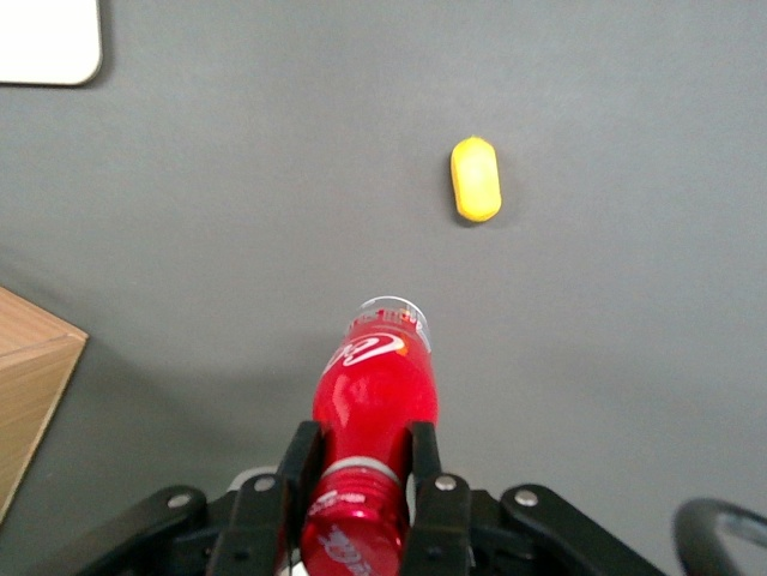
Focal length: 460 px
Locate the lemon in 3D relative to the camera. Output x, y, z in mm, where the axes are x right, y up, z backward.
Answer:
85, 105, -450
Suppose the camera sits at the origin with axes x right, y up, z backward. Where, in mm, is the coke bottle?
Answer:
-6, -35, -158
